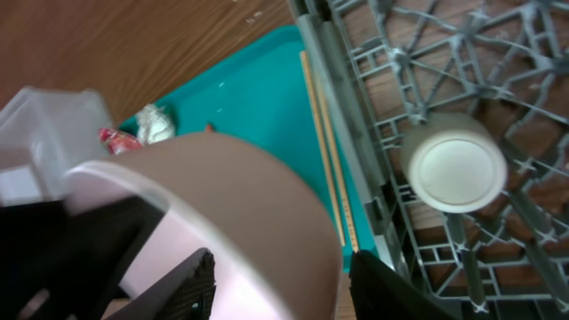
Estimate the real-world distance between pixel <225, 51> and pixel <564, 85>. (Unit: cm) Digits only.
35.3
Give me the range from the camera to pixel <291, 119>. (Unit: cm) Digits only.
36.0
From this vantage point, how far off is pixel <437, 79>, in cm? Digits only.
27.5
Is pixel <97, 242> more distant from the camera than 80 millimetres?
Yep.
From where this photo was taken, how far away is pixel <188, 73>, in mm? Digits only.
420
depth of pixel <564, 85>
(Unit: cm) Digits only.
23.8
